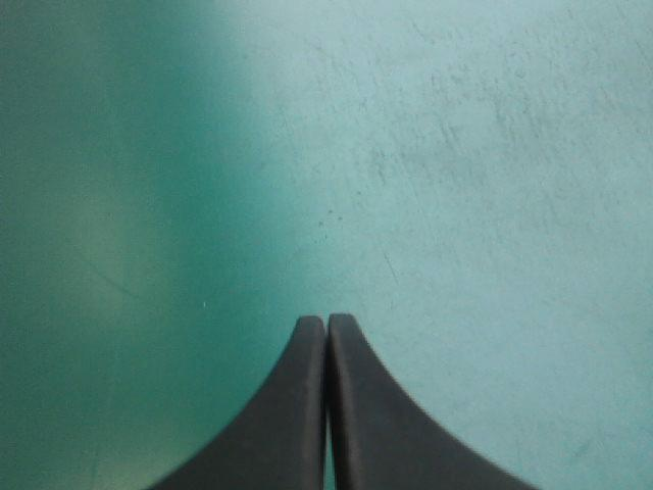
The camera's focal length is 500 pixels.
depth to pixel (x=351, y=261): 40 centimeters
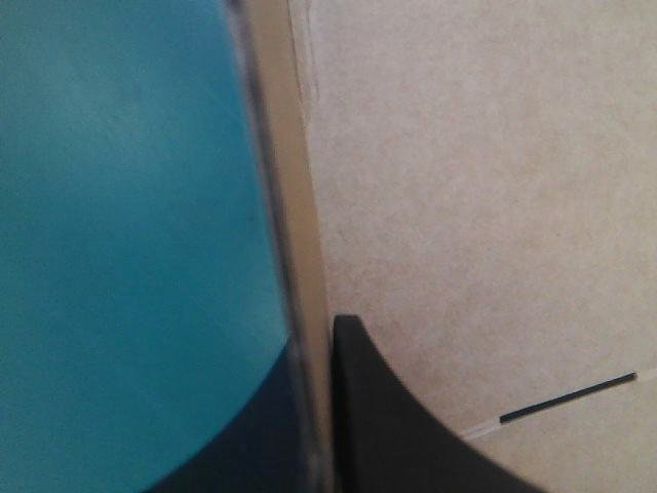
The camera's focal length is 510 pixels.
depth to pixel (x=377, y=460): 6 centimeters
